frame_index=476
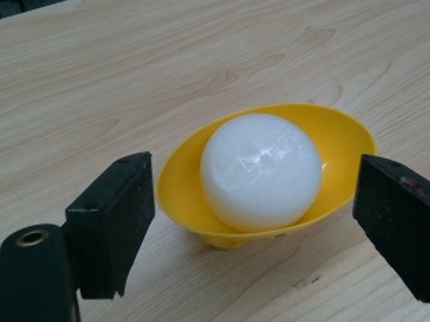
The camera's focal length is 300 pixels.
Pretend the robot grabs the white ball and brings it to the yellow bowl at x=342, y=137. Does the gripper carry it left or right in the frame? Right
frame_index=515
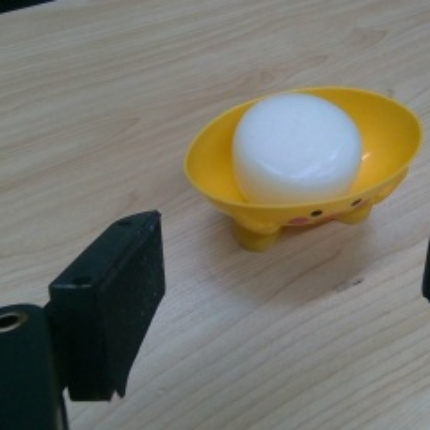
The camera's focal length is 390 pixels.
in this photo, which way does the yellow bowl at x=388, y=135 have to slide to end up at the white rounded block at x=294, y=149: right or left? Left
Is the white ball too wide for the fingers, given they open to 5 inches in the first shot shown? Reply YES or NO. NO
